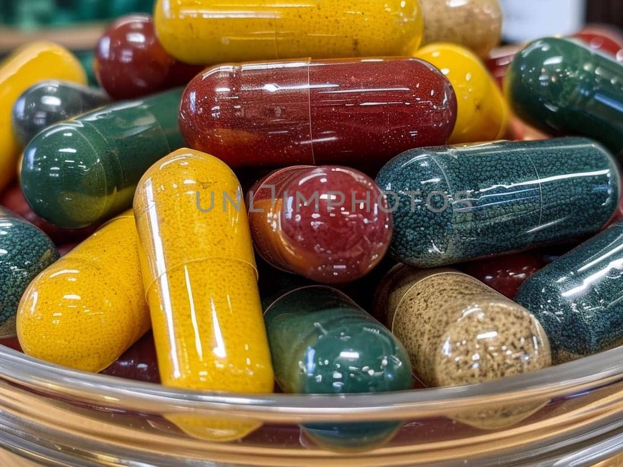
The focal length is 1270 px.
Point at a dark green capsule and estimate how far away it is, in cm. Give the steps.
Location: (497, 197)
Edges: (391, 210), (619, 181)
Apparent span = √((619 - 391)² + (210 - 181)²) = 230 px
True span ≈ 1.8 cm
Distance from the camera = focal length · true span / apparent span = 1270 · 1.8 / 230 = 9.9 cm
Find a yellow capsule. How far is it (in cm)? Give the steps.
Location: (201, 283)
Edges: (181, 149), (227, 438)
Apparent span = √((227 - 181)² + (438 - 149)²) = 293 px
True span ≈ 2.2 cm
Distance from the camera = focal length · true span / apparent span = 1270 · 2.2 / 293 = 9.5 cm
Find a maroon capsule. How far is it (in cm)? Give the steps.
Location: (316, 111)
Edges: (178, 117), (456, 106)
Apparent span = √((456 - 178)² + (117 - 106)²) = 278 px
True span ≈ 2.3 cm
Distance from the camera = focal length · true span / apparent span = 1270 · 2.3 / 278 = 10.5 cm
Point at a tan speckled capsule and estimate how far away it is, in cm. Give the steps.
Location: (461, 334)
Edges: (384, 278), (540, 405)
Apparent span = √((540 - 384)² + (405 - 278)²) = 201 px
True span ≈ 1.4 cm
Distance from the camera = focal length · true span / apparent span = 1270 · 1.4 / 201 = 8.8 cm
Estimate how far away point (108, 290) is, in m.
0.10
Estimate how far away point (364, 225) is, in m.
0.09
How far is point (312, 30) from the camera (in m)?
0.11
